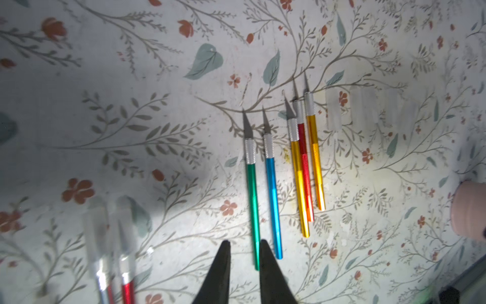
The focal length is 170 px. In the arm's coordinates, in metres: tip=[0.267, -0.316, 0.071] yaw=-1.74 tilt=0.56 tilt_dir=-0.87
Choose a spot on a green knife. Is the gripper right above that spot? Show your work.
Green knife: pixel (252, 200)
Where the gripper would land: (219, 213)
Error right in the picture ≈ 0.027 m
Error up in the picture ≈ 0.009 m
Picture right, in the arm's axes = (cos(yaw), sin(yaw)) = (cos(-1.74), sin(-1.74)) = (-0.168, -0.986)
Picture up, in the arm's axes = (-sin(yaw), cos(yaw)) = (0.986, -0.168)
Move = error right × picture right + error up × picture up = 0.027 × (-0.168, -0.986) + 0.009 × (0.986, -0.168) = (0.004, -0.028) m
Goal = tip + move = (0.267, -0.316) + (0.004, -0.028) = (0.271, -0.344) m
Length of the move = √(0.004² + (-0.028)²) = 0.028 m
Lined up (within 0.02 m)? 0.028 ≥ 0.02, so no
